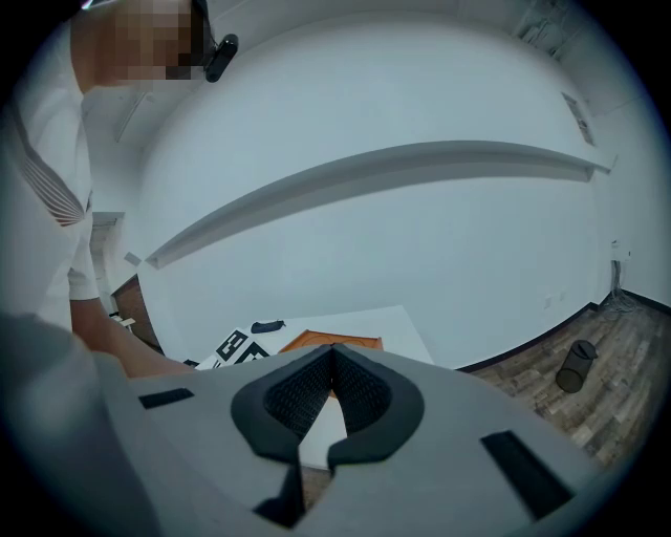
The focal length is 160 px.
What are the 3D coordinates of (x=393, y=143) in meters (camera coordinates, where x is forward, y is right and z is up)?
(0.591, 0.270, 0.565)

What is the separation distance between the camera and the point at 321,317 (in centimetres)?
75.8

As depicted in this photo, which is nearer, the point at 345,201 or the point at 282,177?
the point at 282,177

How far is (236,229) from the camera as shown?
3.303ft

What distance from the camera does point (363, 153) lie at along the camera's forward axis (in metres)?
0.628

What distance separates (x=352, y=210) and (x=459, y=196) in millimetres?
610

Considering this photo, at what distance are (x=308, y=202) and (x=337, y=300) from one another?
598 mm

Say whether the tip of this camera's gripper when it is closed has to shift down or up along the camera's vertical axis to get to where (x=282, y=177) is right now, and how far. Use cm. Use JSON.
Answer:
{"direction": "up", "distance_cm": 50.3}

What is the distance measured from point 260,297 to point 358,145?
1.092 meters

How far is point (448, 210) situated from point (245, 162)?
3.846 feet

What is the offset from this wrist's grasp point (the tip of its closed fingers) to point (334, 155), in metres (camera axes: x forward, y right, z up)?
(0.549, 0.009, 0.574)

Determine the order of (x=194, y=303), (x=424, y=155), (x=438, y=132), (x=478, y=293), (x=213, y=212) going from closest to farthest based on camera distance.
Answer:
1. (x=438, y=132)
2. (x=424, y=155)
3. (x=478, y=293)
4. (x=213, y=212)
5. (x=194, y=303)

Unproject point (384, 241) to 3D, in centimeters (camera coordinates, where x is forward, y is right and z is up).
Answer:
(82.4, 26.7, 13.3)

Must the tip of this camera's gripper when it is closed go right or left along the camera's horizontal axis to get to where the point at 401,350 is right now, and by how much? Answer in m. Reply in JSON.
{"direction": "right", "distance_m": 0.197}

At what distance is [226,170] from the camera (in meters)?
0.785

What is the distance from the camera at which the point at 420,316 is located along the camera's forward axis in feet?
2.768

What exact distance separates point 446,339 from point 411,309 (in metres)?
0.334

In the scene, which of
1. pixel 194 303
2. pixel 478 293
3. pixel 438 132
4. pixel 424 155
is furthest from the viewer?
pixel 194 303

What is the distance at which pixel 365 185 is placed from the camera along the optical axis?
79.7 cm

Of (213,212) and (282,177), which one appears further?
(213,212)

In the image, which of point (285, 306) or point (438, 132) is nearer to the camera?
point (438, 132)

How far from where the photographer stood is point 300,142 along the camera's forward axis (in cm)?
67.6

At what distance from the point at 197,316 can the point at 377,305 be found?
1.719 m

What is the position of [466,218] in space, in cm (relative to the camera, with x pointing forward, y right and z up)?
(70.6, 72.6, 26.4)

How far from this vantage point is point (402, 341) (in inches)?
17.46

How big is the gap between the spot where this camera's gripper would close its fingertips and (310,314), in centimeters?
92.4

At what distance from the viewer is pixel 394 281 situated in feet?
2.769
